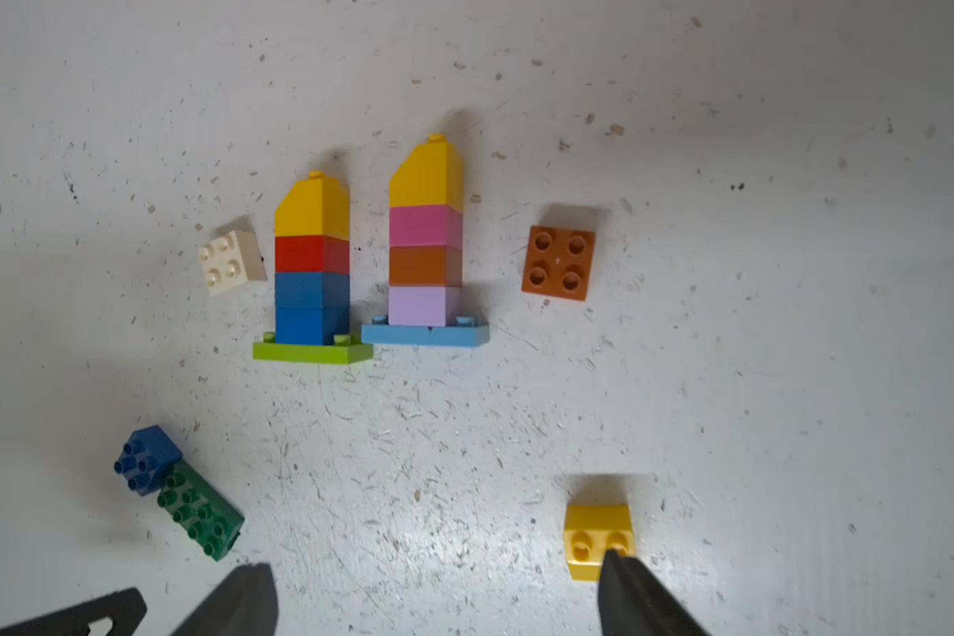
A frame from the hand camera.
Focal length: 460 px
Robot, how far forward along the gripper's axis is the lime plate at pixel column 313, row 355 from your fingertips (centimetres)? About 16.4 centimetres along the axis.
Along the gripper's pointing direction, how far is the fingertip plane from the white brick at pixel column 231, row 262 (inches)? I'd say 8.4 inches.
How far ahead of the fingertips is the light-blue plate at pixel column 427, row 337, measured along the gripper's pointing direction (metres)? 0.148 metres more.
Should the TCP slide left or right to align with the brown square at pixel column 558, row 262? It's right for the brown square at pixel column 558, row 262.
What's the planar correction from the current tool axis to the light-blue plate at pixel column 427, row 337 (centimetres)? The gripper should go 0.2 centimetres to the left and 2.2 centimetres down.
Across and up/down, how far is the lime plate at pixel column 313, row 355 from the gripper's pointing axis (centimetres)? The sideways and vertical offset from the gripper's axis to the lime plate at pixel column 313, row 355 is 6.6 centimetres to the left and 4.1 centimetres down.
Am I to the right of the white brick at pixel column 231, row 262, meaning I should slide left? Yes
